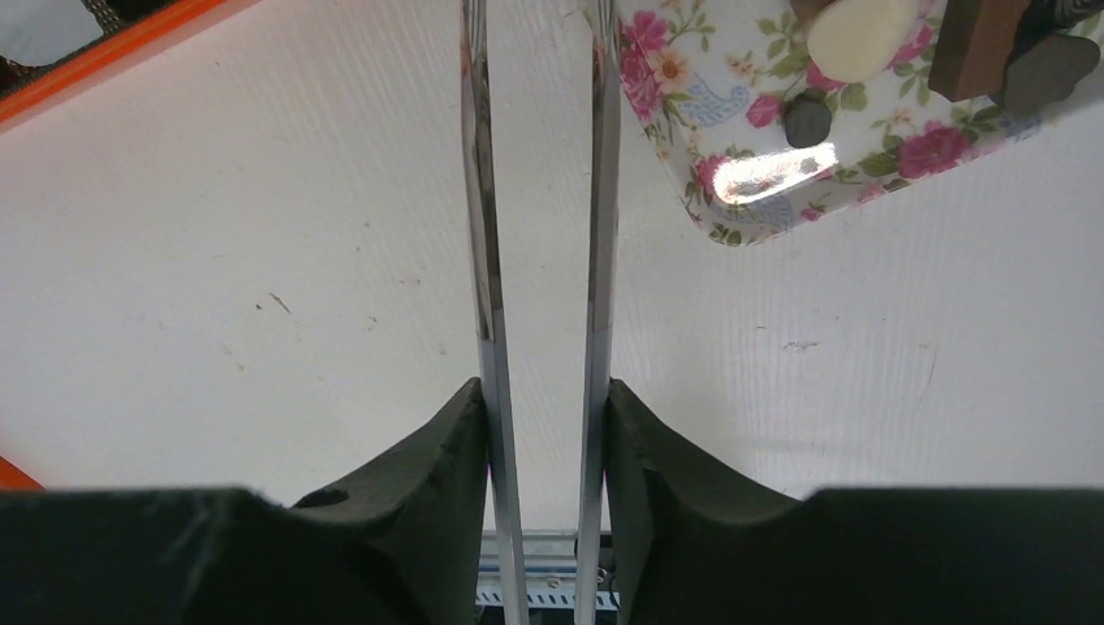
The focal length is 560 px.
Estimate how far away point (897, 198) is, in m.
0.240
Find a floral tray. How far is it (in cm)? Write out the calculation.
Location: (715, 57)
Edge pixels: (642, 123), (1042, 123)
Apparent size = 1042 - 642 = 400 px
True size: about 14.2 cm
Distance from the camera = focal length * true size / apparent size = 560 * 14.2 / 400 = 19.9 cm
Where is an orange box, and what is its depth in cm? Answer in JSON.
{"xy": [90, 70], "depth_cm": 19.9}
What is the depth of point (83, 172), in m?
0.292
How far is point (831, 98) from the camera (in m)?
0.217
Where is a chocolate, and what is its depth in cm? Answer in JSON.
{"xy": [975, 44], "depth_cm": 18.3}
